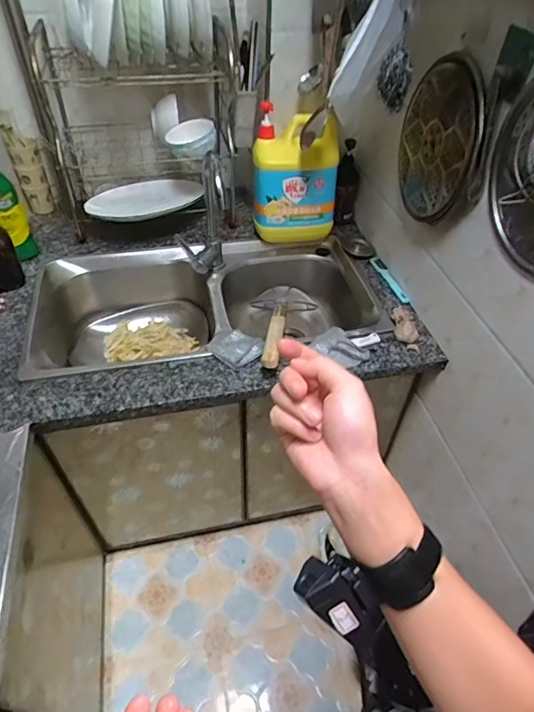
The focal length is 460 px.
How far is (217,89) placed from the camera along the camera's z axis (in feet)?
3.979

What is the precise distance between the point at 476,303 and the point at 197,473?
0.722m

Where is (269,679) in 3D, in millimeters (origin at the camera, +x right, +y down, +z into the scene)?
(8, 850, 1218)

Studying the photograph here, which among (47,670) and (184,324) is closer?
(47,670)

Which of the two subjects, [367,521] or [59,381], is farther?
[59,381]

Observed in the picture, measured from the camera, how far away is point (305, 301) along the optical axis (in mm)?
1230

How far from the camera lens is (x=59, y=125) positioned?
119.3 centimetres

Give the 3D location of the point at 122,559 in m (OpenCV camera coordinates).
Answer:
(-0.428, 0.604, 1.371)

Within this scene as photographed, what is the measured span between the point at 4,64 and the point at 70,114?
173mm

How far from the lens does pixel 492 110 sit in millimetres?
710

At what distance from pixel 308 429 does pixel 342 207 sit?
1.066 m

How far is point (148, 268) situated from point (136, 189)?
0.853 ft

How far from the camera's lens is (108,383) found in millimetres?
869

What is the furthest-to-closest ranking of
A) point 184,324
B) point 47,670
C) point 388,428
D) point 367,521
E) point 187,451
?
point 184,324 > point 388,428 > point 187,451 > point 47,670 > point 367,521

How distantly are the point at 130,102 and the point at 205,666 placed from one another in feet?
4.934

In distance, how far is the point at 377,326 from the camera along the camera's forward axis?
100.1cm

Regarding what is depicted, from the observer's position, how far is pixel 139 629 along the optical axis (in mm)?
1271

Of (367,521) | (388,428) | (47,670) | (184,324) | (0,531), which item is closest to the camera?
(367,521)

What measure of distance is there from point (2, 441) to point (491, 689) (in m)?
0.756

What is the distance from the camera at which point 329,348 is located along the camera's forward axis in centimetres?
93.4

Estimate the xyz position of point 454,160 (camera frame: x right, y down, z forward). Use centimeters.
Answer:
(32.5, -34.0, 80.4)

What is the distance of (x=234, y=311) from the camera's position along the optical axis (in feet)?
4.430

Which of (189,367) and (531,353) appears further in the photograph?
(189,367)
